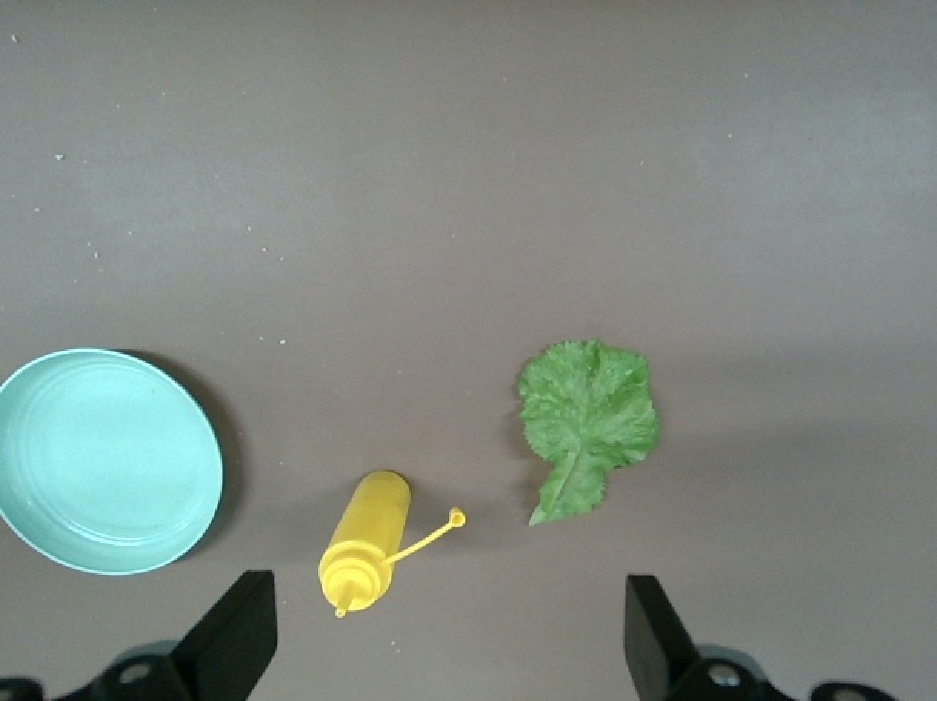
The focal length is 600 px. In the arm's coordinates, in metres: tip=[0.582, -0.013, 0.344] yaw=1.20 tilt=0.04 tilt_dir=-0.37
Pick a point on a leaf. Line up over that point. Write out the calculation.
Leaf: pixel (590, 415)
Going straight down, the gripper lands at: (479, 377)
Error right in the picture ≈ 0.093 m
Error up in the picture ≈ -0.032 m
Picture right, in the arm's axes = (cos(yaw), sin(yaw)) = (cos(1.20), sin(1.20)) = (0.362, 0.932)
Picture up, in the arm's axes = (-sin(yaw), cos(yaw)) = (-0.932, 0.362)
Move = error right × picture right + error up × picture up = 0.093 × (0.362, 0.932) + (-0.032) × (-0.932, 0.362) = (0.063, 0.075) m
New position = tip + move = (0.582, -0.013) + (0.063, 0.075) = (0.645, 0.062) m
Length of the move = √(0.063² + 0.075²) = 0.098 m
Lined up already (within 0.02 m)? 0.098 ≥ 0.02, so no
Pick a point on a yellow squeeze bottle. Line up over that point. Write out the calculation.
Yellow squeeze bottle: pixel (360, 557)
Going straight down, the gripper lands at: (479, 377)
Error right in the picture ≈ -0.075 m
Error up in the picture ≈ -0.092 m
Picture right, in the arm's axes = (cos(yaw), sin(yaw)) = (cos(1.20), sin(1.20)) = (0.362, 0.932)
Picture up, in the arm's axes = (-sin(yaw), cos(yaw)) = (-0.932, 0.362)
Move = error right × picture right + error up × picture up = -0.075 × (0.362, 0.932) + (-0.092) × (-0.932, 0.362) = (0.059, -0.103) m
New position = tip + move = (0.582, -0.013) + (0.059, -0.103) = (0.641, -0.116) m
Length of the move = √(0.059² + (-0.103)²) = 0.119 m
Lined up already (within 0.02 m)? 0.119 ≥ 0.02, so no
